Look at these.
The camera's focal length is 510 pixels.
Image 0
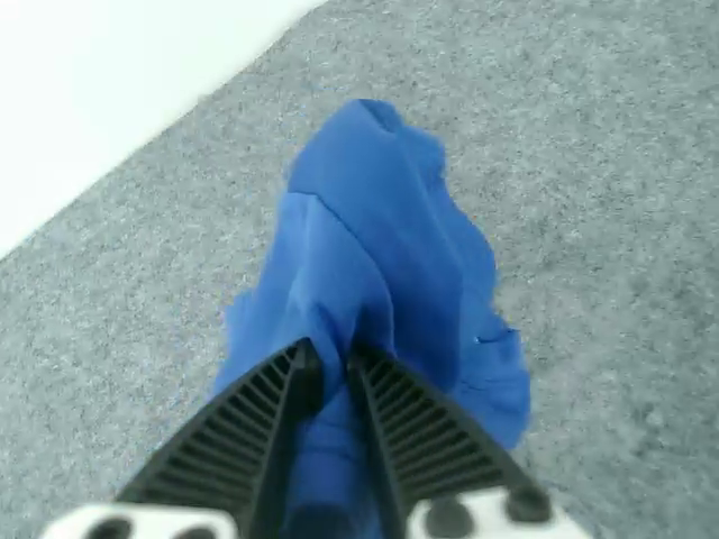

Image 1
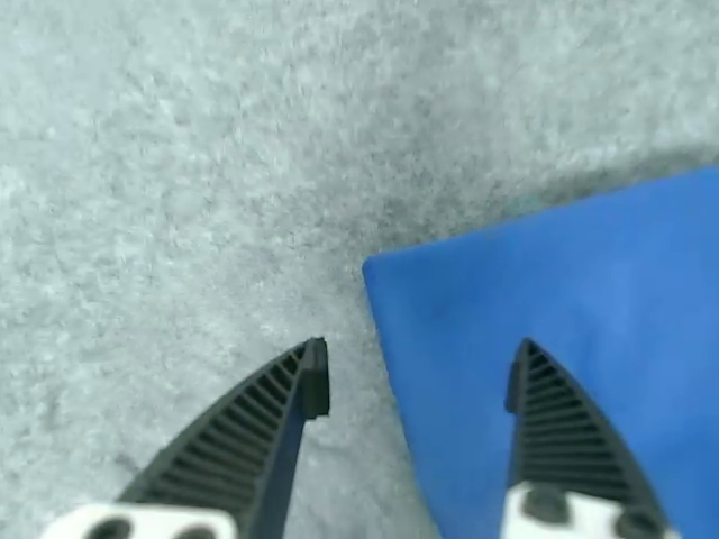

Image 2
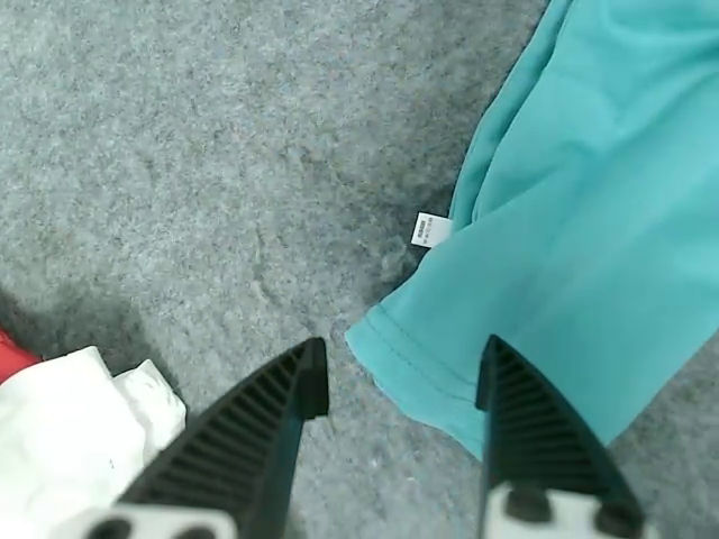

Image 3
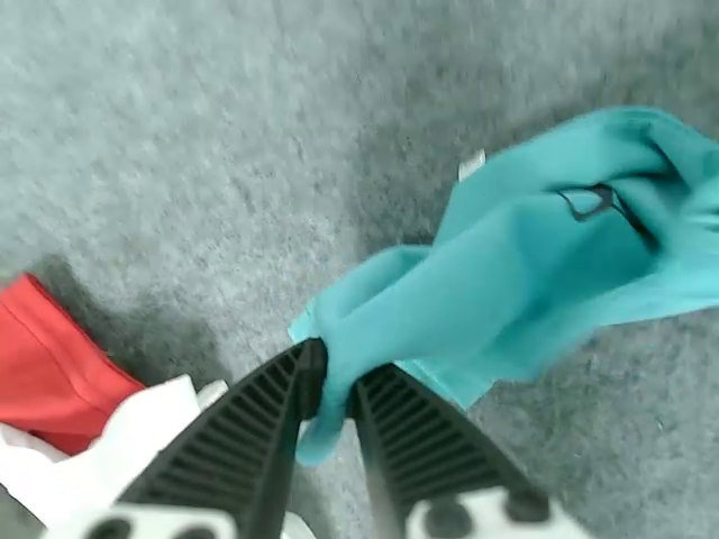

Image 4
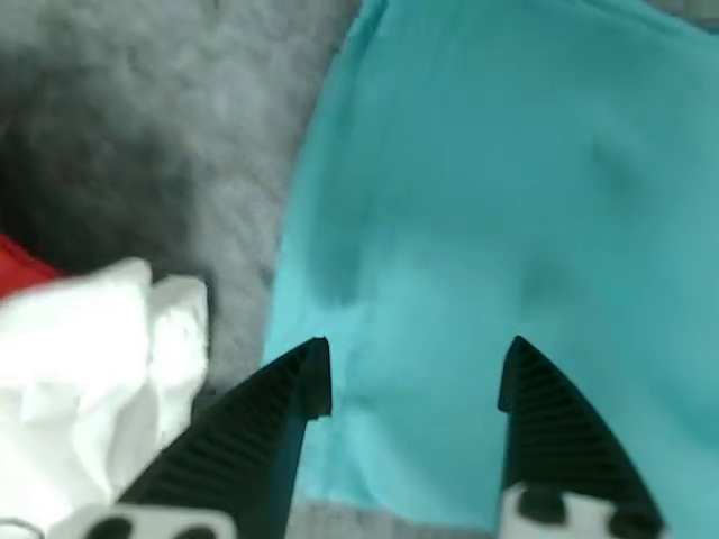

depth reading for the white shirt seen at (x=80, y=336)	12.0 cm
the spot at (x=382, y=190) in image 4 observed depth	13.8 cm
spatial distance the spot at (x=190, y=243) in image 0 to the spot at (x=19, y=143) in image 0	12.7 cm
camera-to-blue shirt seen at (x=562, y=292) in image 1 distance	20.5 cm
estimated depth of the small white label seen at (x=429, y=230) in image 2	21.7 cm
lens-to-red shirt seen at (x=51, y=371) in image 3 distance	23.4 cm
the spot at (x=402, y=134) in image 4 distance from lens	13.2 cm
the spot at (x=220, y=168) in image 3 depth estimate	25.7 cm
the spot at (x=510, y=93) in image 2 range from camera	21.0 cm
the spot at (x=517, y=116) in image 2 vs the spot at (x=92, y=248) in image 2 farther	The spot at (x=92, y=248) in image 2
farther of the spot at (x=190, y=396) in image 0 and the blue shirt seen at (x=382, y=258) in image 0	The spot at (x=190, y=396) in image 0
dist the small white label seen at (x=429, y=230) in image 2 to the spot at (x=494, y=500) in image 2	15.0 cm
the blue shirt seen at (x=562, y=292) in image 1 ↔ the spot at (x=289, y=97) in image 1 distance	14.2 cm
